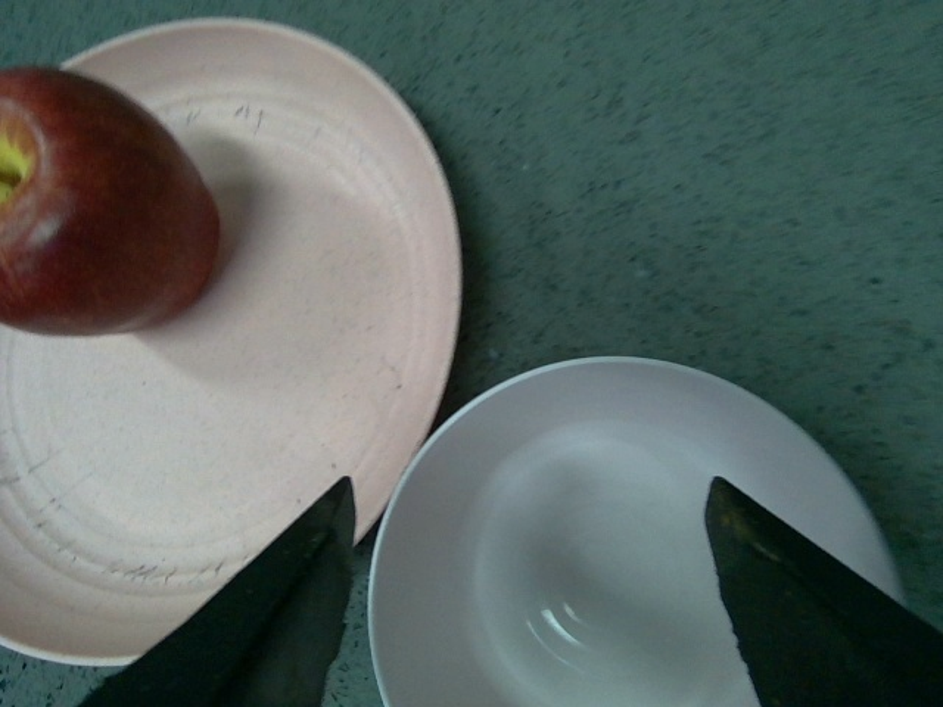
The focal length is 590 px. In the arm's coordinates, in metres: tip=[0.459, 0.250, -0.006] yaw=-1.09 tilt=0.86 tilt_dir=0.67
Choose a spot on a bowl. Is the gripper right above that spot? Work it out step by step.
Bowl: pixel (590, 547)
Spot straight below the gripper: (554, 519)
Gap right in the image ≈ 0.011 m
Gap up in the image ≈ -0.008 m
Image right, in the arm's axes = (cos(yaw), sin(yaw)) = (cos(-1.09), sin(-1.09)) = (0.462, -0.887)
Image up, in the arm's axes = (-sin(yaw), cos(yaw)) = (0.887, 0.462)
Move = gap right × image right + gap up × image up = 0.011 × (0.462, -0.887) + (-0.008) × (0.887, 0.462) = (-0.002, -0.013) m
New position = tip + move = (0.459, 0.250) + (-0.002, -0.013) = (0.457, 0.237) m
Length of the move = √((-0.002)² + (-0.013)²) = 0.013 m
Lined up (within 0.02 m)? 0.013 < 0.02, so yes
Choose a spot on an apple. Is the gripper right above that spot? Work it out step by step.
Apple: pixel (96, 206)
Spot straight below the gripper: (554, 519)
Gap right in the image ≈ -0.118 m
Gap up in the image ≈ 0.079 m
Image right, in the arm's axes = (cos(yaw), sin(yaw)) = (cos(-1.09), sin(-1.09)) = (0.462, -0.887)
Image up, in the arm's axes = (-sin(yaw), cos(yaw)) = (0.887, 0.462)
Move = gap right × image right + gap up × image up = -0.118 × (0.462, -0.887) + 0.079 × (0.887, 0.462) = (0.016, 0.141) m
New position = tip + move = (0.459, 0.250) + (0.016, 0.141) = (0.475, 0.391) m
Length of the move = √(0.016² + 0.141²) = 0.142 m
Lined up (within 0.02 m)? 0.142 ≥ 0.02, so no
